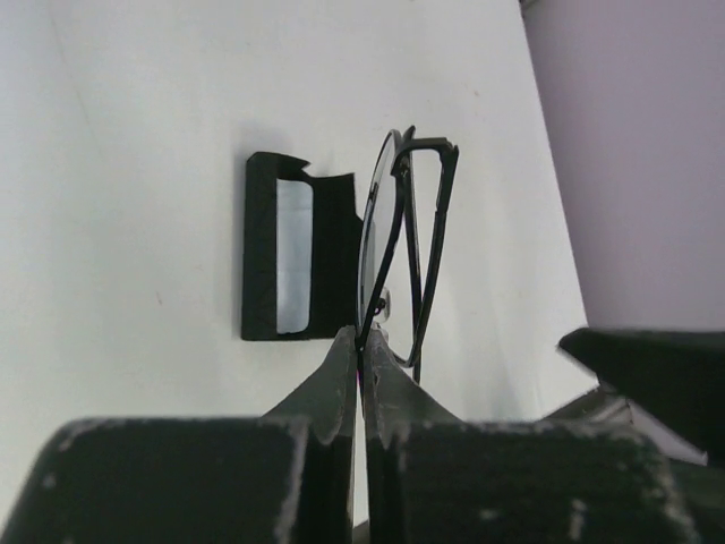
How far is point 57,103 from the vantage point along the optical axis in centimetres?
31.5

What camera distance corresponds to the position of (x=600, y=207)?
74.0 centimetres

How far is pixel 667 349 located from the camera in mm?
151

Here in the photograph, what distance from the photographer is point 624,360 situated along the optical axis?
6.29 inches

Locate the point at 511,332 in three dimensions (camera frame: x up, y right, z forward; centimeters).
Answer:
(-7.6, 19.5, 59.3)

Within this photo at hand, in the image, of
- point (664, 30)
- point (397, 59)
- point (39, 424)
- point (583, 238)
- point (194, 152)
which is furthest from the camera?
point (583, 238)

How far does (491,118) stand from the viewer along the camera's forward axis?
25.04 inches

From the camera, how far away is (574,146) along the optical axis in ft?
2.495

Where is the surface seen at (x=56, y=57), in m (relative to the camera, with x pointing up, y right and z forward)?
(0.159, -0.226, 0.319)

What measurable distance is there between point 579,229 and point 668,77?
25.6cm

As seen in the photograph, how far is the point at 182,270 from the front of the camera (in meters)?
0.351

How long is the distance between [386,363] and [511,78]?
2.300ft

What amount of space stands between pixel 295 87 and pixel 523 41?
48.2cm

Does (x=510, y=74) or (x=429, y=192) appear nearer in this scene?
(x=429, y=192)

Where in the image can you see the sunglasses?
[397,244]

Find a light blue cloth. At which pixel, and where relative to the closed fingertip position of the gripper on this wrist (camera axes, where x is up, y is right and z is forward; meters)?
(293, 255), offset (0.036, -0.064, 0.254)

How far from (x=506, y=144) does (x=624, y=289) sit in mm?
318

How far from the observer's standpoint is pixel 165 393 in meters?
0.330

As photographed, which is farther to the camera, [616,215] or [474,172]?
[616,215]
